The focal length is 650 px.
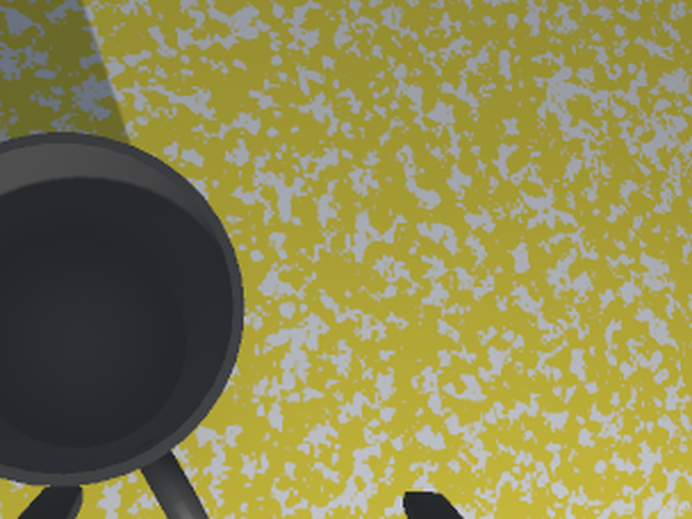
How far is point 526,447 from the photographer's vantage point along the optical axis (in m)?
0.301

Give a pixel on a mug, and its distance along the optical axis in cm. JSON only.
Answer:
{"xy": [64, 317], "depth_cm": 23.7}

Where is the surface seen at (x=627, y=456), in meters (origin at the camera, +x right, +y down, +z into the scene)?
(0.125, 0.091, 0.319)

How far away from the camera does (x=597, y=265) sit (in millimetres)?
336

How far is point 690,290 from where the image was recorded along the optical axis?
1.155 ft

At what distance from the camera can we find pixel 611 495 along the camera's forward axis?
311 mm

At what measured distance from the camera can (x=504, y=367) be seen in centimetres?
30.6

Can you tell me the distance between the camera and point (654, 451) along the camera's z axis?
32.4 centimetres

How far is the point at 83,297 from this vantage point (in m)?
0.241

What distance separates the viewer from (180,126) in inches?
10.84

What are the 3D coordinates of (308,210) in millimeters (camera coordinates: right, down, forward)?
(-18, -21, 288)
